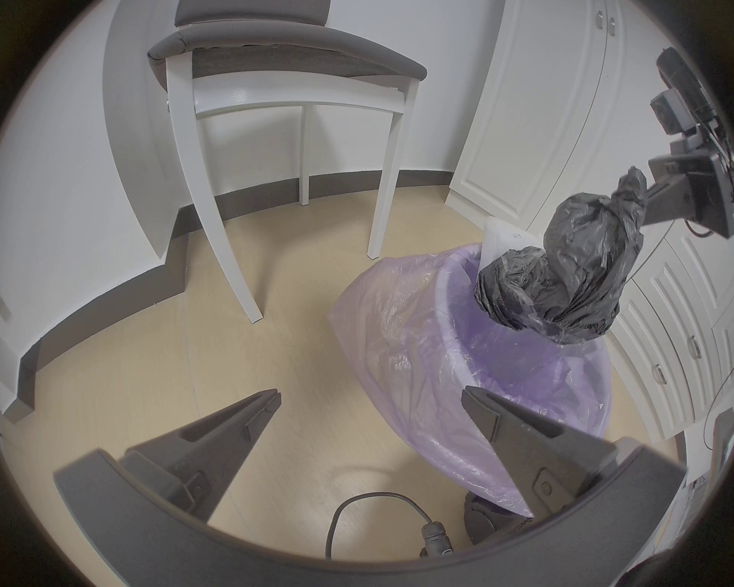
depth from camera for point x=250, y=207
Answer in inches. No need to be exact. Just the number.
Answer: 23
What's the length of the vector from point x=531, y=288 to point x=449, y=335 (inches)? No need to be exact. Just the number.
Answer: 3
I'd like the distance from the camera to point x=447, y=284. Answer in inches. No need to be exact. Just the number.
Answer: 6
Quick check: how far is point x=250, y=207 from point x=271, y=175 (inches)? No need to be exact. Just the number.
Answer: 5
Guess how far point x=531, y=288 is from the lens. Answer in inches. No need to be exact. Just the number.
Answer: 5
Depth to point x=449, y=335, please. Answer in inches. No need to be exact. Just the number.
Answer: 5
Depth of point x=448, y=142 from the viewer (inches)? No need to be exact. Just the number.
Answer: 34
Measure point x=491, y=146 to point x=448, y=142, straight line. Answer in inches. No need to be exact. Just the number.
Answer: 15
